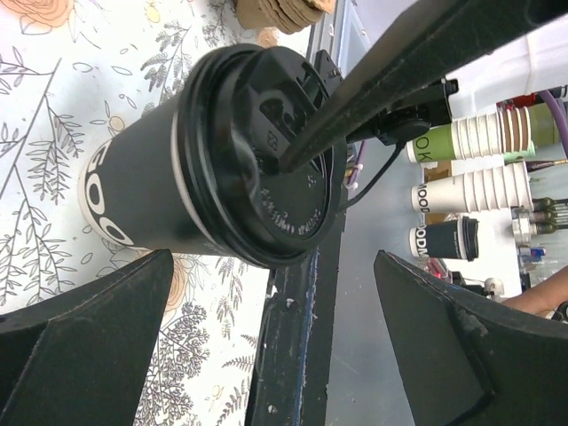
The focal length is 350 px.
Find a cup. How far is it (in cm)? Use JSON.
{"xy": [188, 181], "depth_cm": 11.1}
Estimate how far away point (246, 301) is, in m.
0.279
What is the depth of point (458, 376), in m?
0.082
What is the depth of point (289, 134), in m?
0.131
